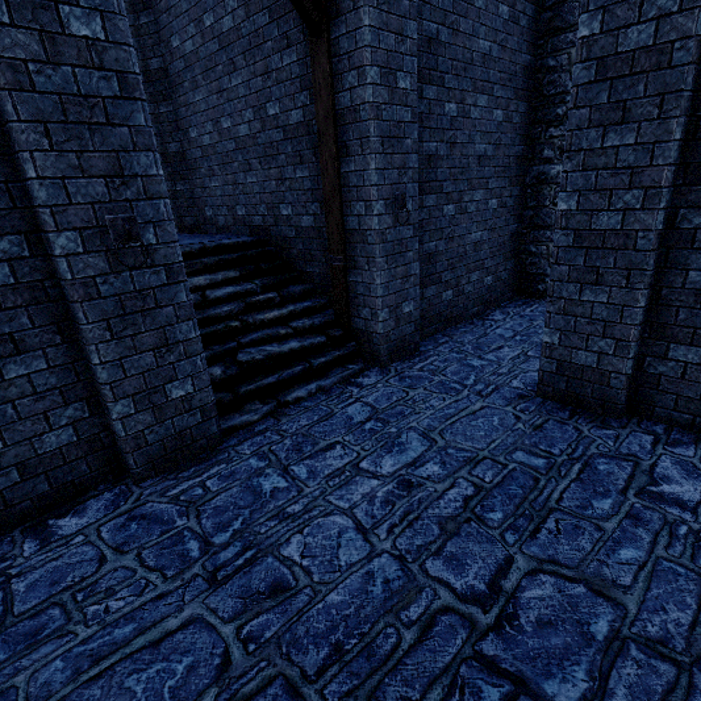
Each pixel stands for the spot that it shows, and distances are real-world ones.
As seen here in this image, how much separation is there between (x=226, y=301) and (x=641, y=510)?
594cm

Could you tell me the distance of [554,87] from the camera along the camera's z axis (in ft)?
27.2

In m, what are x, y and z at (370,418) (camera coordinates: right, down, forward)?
(0.25, 0.86, 5.14)

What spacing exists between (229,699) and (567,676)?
192 centimetres

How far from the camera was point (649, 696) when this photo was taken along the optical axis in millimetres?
2111

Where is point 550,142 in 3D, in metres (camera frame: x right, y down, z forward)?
(4.03, -4.14, 8.59)

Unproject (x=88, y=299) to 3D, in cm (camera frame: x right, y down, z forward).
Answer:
(-221, -42, 367)

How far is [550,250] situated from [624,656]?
329 inches

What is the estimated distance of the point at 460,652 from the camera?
7.93ft

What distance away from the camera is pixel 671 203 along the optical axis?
4001 millimetres

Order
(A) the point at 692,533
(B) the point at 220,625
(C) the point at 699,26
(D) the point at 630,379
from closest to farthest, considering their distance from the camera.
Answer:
(B) the point at 220,625
(A) the point at 692,533
(C) the point at 699,26
(D) the point at 630,379

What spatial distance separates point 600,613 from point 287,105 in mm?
7293

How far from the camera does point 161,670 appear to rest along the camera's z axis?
249 centimetres

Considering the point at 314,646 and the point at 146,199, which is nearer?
the point at 314,646

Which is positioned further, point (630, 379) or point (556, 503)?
point (630, 379)

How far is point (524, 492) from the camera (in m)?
3.68

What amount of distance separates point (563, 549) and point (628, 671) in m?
0.89

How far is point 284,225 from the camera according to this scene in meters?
7.65

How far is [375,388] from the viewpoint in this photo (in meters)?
5.93

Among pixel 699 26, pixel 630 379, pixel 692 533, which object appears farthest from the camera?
pixel 630 379

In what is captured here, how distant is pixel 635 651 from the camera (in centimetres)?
233

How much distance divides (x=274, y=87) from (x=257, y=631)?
722 cm

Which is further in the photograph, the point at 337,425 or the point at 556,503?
the point at 337,425
